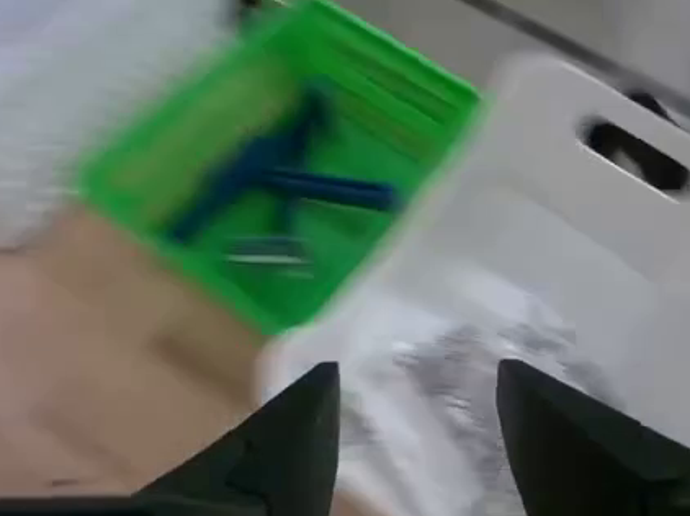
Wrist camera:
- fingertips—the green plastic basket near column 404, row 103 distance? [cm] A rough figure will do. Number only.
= 20
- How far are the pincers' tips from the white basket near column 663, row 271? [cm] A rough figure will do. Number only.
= 21
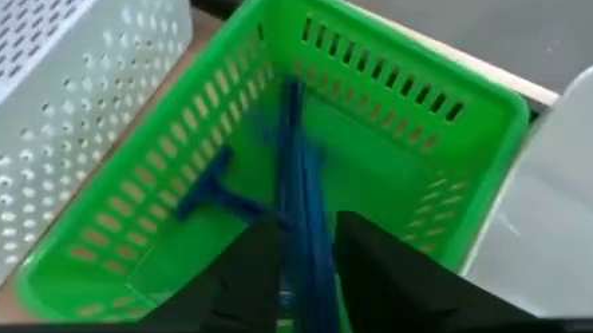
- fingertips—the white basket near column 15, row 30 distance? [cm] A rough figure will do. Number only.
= 21
